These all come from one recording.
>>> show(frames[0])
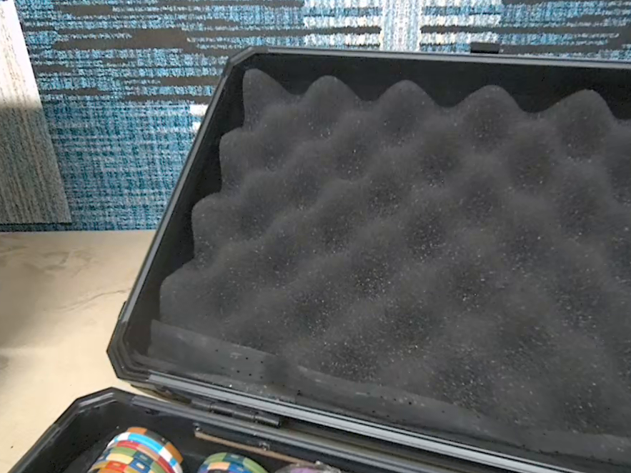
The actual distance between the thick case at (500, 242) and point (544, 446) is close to 10.4 cm.
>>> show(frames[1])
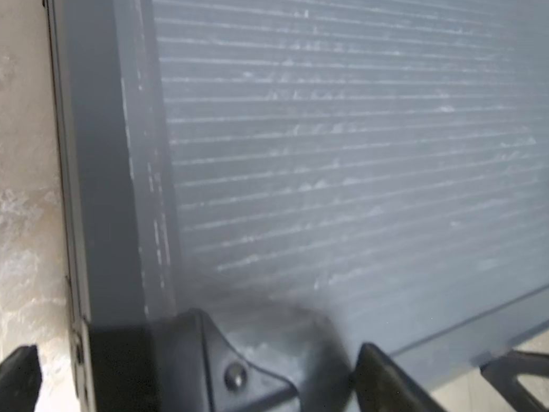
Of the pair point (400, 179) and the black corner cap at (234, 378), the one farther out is point (400, 179).
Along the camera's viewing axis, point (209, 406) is 7.4 cm out.
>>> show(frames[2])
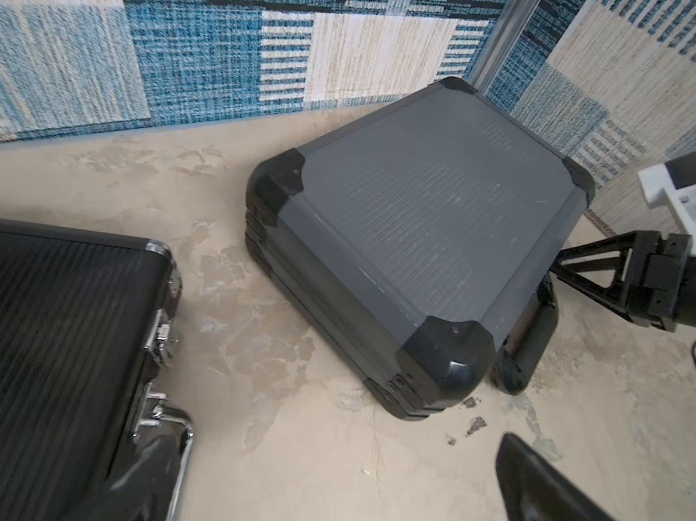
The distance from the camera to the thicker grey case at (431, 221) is 26.3 cm.
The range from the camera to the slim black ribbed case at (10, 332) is 17.1 cm.
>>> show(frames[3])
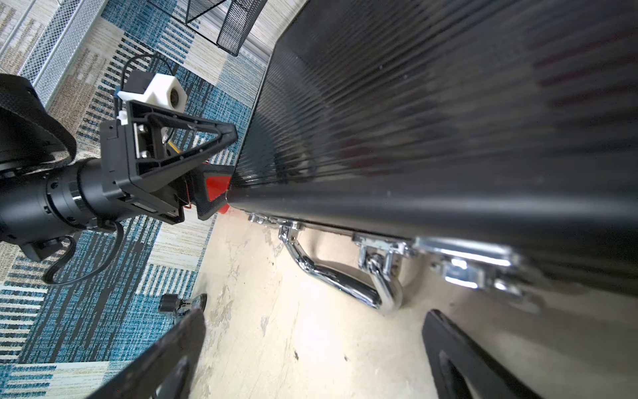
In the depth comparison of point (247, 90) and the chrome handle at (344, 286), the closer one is the chrome handle at (344, 286).
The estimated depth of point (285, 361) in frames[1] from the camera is 9.3 cm.
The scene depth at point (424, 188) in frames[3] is 6.3 cm.
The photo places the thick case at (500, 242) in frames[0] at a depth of 26.6 cm.
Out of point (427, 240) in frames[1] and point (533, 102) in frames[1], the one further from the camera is point (533, 102) in frames[1].
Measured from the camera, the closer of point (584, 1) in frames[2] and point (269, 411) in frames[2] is point (269, 411) in frames[2].
